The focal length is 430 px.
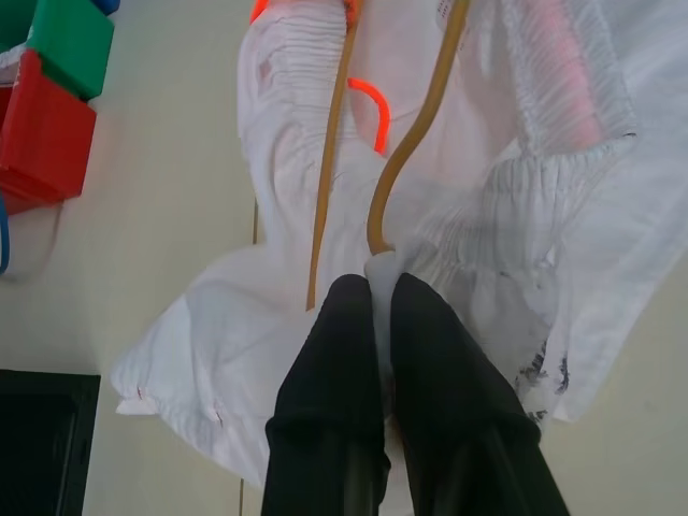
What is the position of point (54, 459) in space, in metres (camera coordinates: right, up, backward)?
(-0.201, -0.139, -0.295)

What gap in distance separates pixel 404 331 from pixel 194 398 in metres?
0.191

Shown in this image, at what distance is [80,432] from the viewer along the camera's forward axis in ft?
0.989

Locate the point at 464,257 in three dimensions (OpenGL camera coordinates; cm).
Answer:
(2.9, 0.1, -10.3)

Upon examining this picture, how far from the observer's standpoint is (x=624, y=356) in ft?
0.581

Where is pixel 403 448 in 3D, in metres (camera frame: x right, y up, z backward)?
(0.011, -0.033, -0.075)

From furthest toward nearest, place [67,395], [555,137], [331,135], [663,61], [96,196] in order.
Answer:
[96,196] → [67,395] → [663,61] → [331,135] → [555,137]

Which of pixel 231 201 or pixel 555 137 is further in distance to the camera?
pixel 231 201

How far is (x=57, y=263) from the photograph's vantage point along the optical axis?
0.394 metres

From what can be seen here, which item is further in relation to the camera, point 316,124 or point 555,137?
point 316,124

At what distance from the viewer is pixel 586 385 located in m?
0.180

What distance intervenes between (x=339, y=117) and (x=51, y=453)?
310 millimetres

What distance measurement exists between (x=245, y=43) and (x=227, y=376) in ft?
0.501

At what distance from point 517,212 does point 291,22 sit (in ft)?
0.415

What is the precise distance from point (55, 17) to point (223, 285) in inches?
15.18

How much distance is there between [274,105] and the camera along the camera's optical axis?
6.72 inches

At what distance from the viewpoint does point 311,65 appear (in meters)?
0.170

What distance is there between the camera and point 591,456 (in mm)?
174

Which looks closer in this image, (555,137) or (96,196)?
(555,137)

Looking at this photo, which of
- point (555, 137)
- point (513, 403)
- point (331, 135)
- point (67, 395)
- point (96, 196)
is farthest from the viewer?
point (96, 196)

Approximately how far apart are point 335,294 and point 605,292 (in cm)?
15.7

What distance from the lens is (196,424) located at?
231mm

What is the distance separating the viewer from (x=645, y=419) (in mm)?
169
